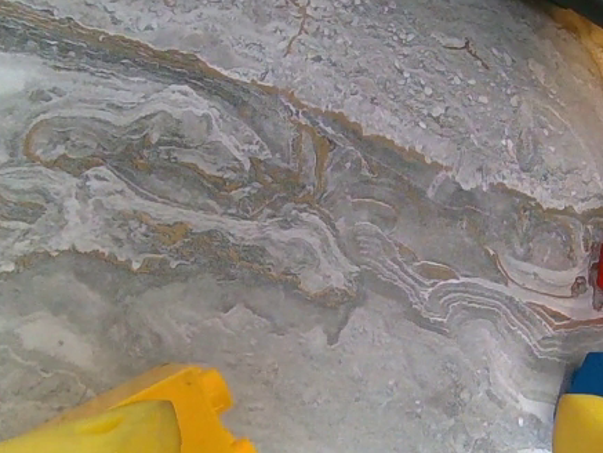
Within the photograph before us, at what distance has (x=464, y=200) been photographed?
18.0 centimetres

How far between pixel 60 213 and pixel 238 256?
0.143 ft

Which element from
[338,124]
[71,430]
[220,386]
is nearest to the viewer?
[71,430]

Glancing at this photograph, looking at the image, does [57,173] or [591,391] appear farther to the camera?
[591,391]

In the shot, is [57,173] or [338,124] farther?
[338,124]

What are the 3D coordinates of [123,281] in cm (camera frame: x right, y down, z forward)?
(-4.3, 1.3, 13.5)

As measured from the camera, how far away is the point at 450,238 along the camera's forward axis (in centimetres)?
17.4

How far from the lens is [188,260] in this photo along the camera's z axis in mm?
142

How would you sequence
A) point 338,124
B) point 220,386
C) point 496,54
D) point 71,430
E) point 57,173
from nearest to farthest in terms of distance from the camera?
point 71,430
point 220,386
point 57,173
point 338,124
point 496,54

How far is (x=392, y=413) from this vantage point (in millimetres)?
154

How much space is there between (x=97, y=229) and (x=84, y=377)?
0.034 meters

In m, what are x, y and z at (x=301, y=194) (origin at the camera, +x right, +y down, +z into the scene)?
(0.000, -0.009, 0.157)

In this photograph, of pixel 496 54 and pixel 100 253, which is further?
pixel 496 54

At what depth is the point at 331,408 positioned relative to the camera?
0.148 metres

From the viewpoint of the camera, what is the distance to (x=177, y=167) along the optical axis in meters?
0.145

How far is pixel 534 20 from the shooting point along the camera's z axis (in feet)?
0.697

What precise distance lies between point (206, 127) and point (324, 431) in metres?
0.088

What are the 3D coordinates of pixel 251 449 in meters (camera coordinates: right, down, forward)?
(-0.010, 0.045, 0.112)

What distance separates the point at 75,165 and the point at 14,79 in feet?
0.079

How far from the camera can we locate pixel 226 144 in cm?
15.2

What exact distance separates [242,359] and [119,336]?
0.100 feet

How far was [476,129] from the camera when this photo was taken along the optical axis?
188mm

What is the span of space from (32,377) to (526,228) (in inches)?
6.18
